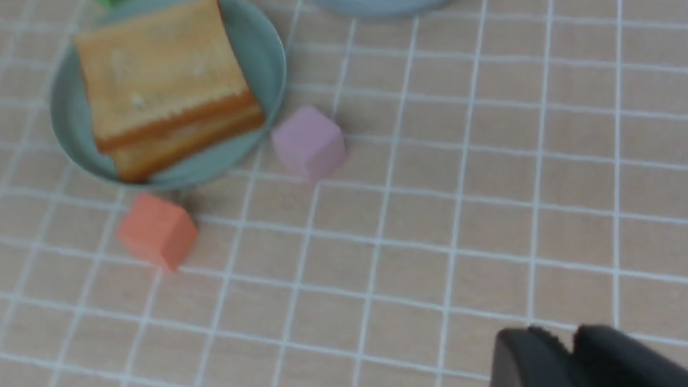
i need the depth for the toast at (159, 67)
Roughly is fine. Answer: ~52cm
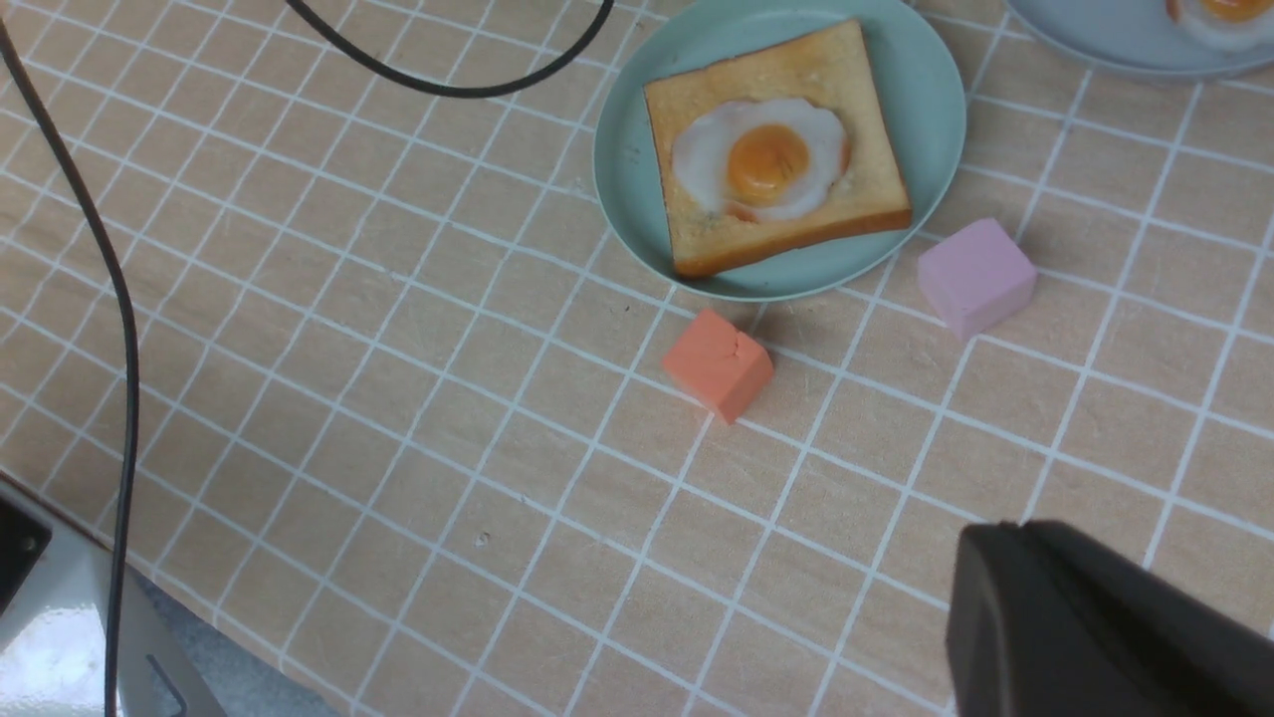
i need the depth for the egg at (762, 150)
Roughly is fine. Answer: ~44cm
